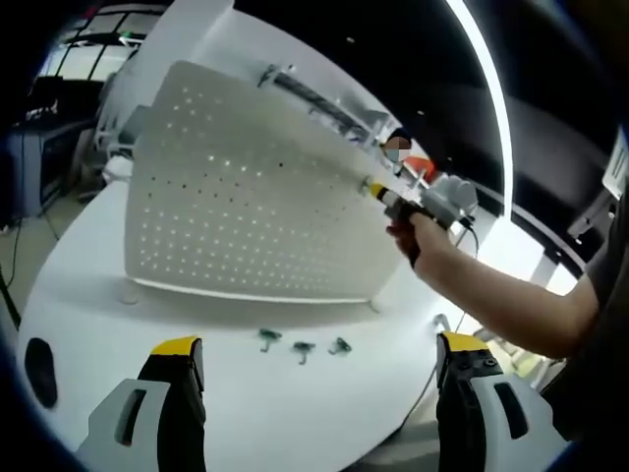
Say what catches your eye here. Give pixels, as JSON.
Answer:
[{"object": "dark sleeve", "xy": [611, 294]}]

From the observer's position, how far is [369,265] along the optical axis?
0.56 meters

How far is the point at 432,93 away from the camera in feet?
6.29

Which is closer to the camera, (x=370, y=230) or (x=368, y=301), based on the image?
(x=370, y=230)

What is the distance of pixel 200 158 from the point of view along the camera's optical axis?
241 millimetres

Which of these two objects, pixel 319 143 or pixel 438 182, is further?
pixel 319 143

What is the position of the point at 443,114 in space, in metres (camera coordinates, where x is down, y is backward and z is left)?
(-1.834, -2.218, -1.841)

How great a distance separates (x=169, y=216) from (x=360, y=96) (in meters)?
3.30

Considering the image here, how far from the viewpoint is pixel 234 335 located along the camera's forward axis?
322mm

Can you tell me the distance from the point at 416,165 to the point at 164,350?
464.4 centimetres

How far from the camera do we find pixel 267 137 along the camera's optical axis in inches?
10.60

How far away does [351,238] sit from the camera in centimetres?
46.7

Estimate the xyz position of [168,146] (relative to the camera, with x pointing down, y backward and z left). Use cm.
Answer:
(-12.7, -20.7, 20.0)

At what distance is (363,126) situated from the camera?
95.03 inches

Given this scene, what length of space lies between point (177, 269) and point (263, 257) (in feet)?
0.55

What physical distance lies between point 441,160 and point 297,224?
182.83 inches

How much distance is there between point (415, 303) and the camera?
2.868ft
